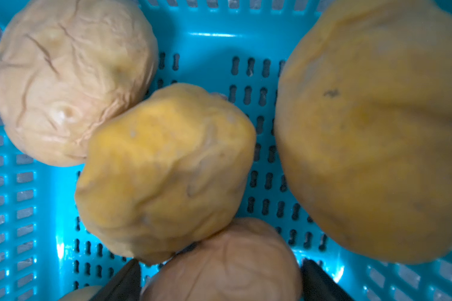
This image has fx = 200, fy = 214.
**Question:** Robot: what's my move to the potato near (74, 65) in my own frame, on all axes? In metres, please.
**Answer:** 0.059 meters to the left, 0.082 meters up, 0.021 meters forward

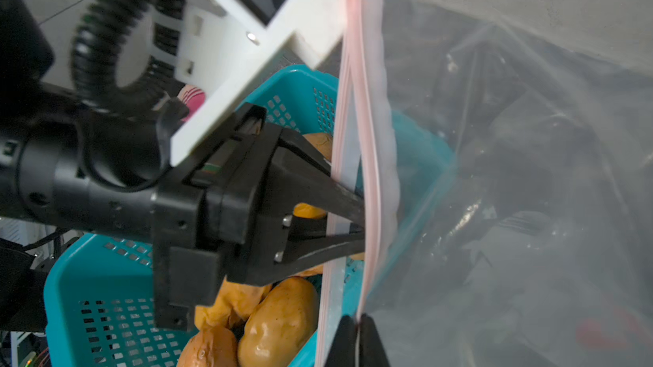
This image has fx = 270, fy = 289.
**Question:** Robot: what's my move to the teal plastic basket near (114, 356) in my own frame, on all axes? In metres, please.
**Answer:** 0.223 meters to the left, 0.154 meters down, 0.082 meters forward

